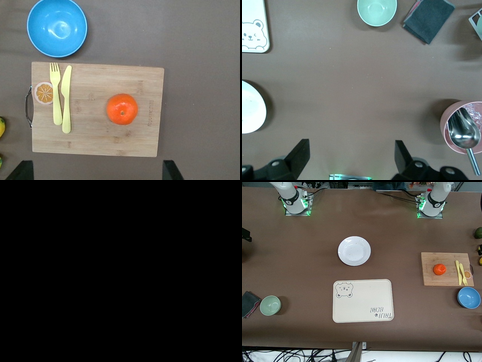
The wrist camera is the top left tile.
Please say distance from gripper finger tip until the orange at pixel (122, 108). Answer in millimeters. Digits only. 334
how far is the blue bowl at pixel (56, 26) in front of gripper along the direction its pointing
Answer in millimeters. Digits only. 375
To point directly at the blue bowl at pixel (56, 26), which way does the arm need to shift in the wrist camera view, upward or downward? up
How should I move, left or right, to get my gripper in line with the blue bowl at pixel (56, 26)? left
